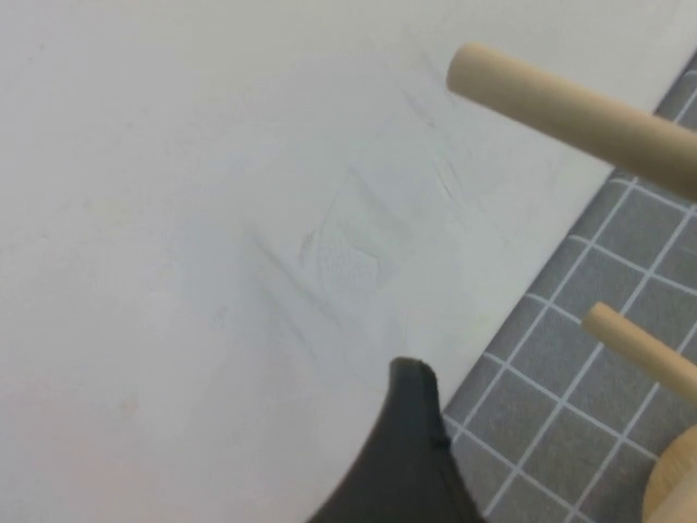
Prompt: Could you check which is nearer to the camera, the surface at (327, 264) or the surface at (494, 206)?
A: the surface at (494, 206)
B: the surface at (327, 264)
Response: B: the surface at (327, 264)

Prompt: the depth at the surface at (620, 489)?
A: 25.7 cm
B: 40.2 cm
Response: B: 40.2 cm

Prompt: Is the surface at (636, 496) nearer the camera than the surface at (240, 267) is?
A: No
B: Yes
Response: A: No

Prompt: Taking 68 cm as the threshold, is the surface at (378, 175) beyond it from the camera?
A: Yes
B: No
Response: B: No

